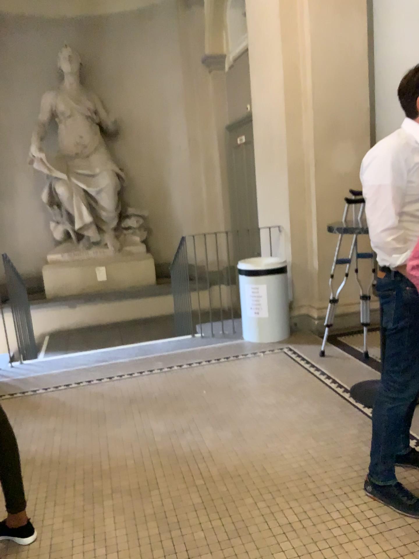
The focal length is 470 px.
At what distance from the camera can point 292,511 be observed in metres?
2.00

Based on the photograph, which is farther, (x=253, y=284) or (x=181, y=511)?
(x=253, y=284)

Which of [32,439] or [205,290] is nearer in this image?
[32,439]

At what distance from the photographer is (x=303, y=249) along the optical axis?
4.32 metres

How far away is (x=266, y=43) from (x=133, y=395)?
10.8ft

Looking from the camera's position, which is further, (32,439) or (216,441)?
(32,439)

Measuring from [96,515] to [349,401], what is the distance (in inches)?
63.0

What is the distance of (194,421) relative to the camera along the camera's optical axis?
2.86 meters

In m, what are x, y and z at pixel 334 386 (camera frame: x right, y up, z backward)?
(0.83, -0.73, -3.15)

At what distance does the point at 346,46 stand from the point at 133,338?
11.1ft

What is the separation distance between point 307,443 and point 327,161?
2.59 meters

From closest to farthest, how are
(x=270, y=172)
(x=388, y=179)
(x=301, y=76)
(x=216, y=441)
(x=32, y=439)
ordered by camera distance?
(x=388, y=179), (x=216, y=441), (x=32, y=439), (x=301, y=76), (x=270, y=172)

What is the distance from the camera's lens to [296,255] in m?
4.37

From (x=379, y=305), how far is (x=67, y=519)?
5.38 ft

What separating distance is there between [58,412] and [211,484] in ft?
4.40

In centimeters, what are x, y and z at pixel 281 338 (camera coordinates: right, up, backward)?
(64, -55, -422)

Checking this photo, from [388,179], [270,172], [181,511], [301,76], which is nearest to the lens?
[388,179]

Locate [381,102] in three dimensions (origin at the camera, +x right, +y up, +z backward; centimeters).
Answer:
(155, 158, -422)

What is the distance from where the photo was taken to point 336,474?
7.31 ft

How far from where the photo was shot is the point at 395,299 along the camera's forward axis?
71.9 inches

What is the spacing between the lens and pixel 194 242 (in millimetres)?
4430

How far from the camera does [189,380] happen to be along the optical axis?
3.51m

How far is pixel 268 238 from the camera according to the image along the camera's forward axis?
14.7 ft
